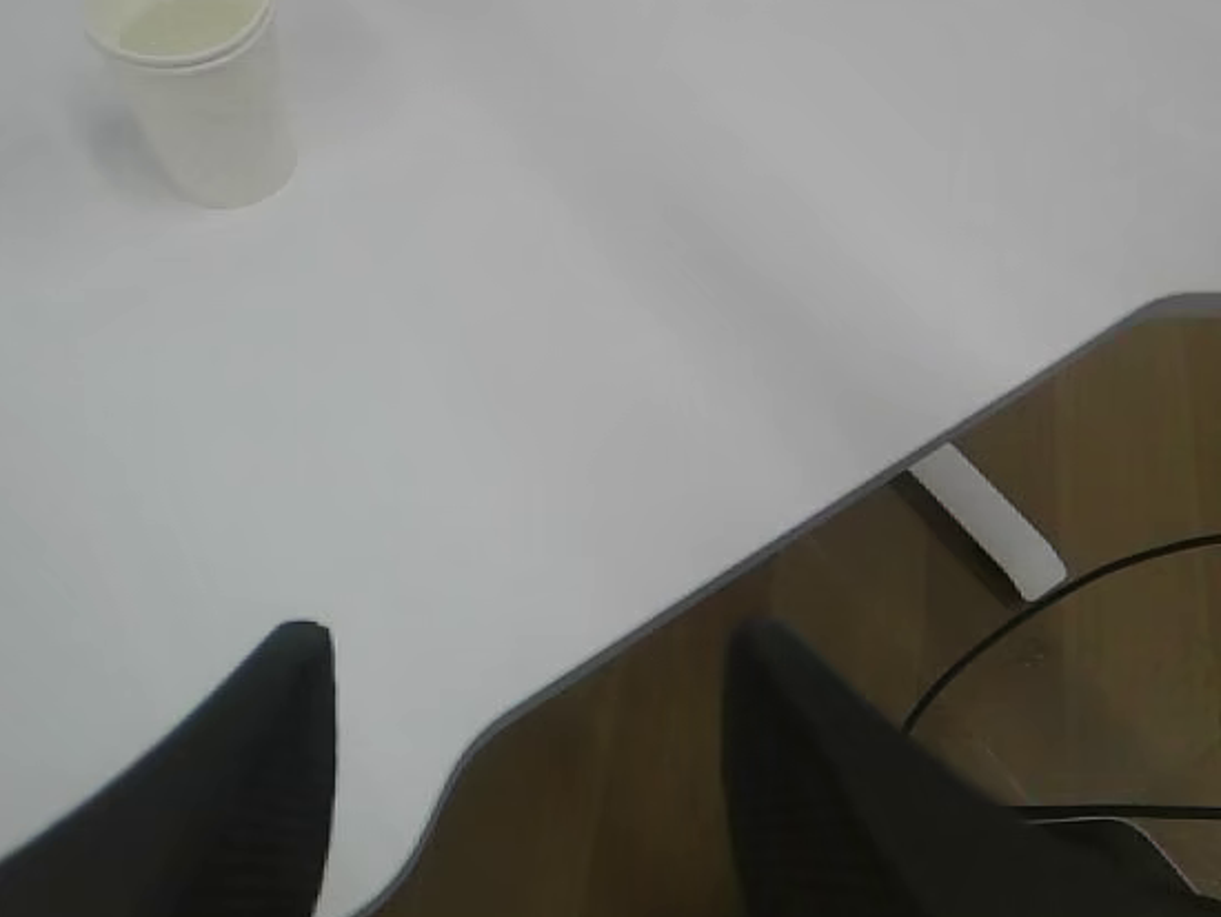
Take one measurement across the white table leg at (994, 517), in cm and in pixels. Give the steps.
Real size ~ 6.2 cm
Opposite edges: (972, 538), (1012, 502)
Apparent size = sqrt((1012 - 972)**2 + (538 - 502)**2) = 54 px
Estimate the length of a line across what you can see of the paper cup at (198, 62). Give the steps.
Real size ~ 5.5 cm
Opposite edges: (117, 73), (275, 52)
Apparent size = sqrt((275 - 117)**2 + (73 - 52)**2) = 159 px
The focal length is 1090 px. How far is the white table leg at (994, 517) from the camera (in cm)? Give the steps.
Depth = focal length * real size / apparent size = 1090 * 6.2 / 54 = 125.1 cm
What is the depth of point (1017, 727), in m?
1.088
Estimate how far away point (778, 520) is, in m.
0.373
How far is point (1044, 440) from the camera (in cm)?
125.9
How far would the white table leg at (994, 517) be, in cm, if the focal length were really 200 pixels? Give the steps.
Depth = focal length * real size / apparent size = 200 * 6.2 / 54 = 23.0 cm
